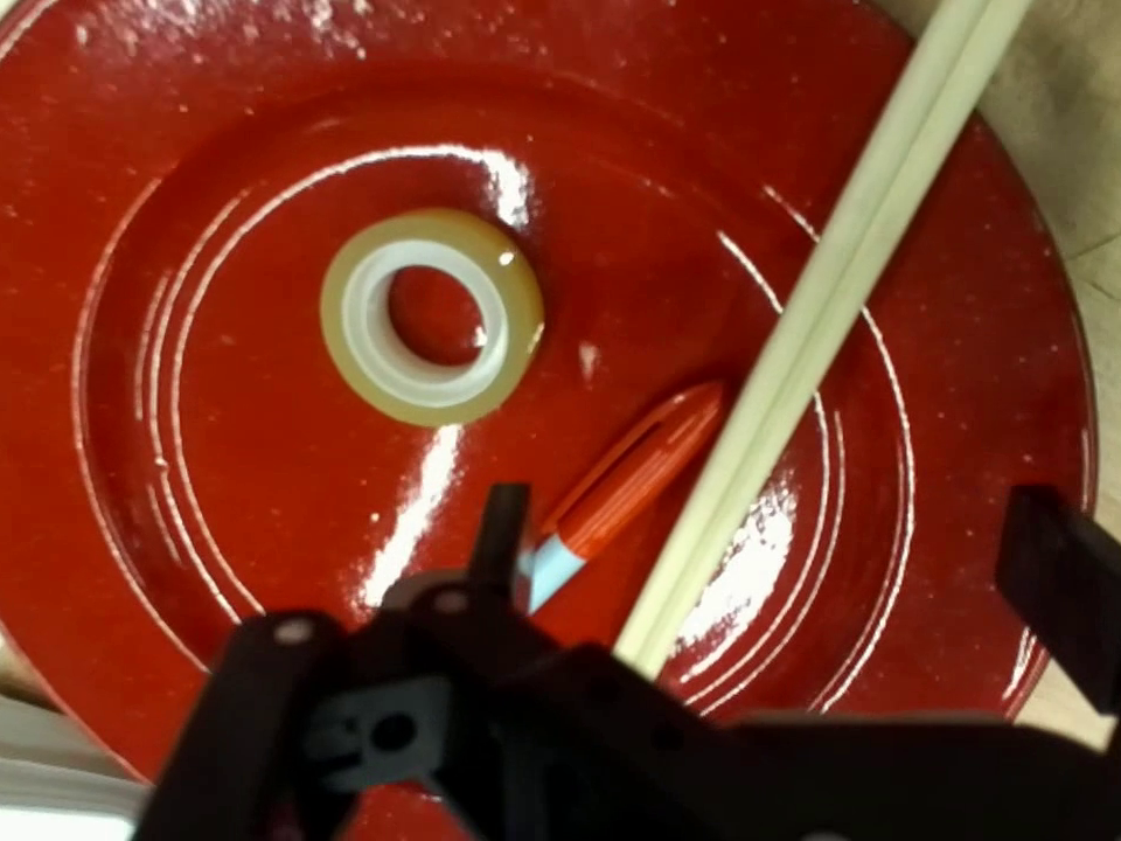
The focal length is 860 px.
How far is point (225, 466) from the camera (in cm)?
21.2
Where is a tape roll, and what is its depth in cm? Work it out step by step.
Position in the image: (510, 328)
Edges: (325, 348), (538, 290)
Apparent size = √((538 − 325)² + (348 − 290)²) = 221 px
True size ≈ 5.0 cm
Distance = focal length × true size ÷ apparent size = 860 × 5.0 ÷ 221 = 19.5 cm
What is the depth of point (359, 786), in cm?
11.3
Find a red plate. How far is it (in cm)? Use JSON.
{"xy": [14, 303], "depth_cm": 18.9}
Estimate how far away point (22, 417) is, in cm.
20.1
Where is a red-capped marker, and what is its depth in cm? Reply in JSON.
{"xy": [639, 475], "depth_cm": 19.0}
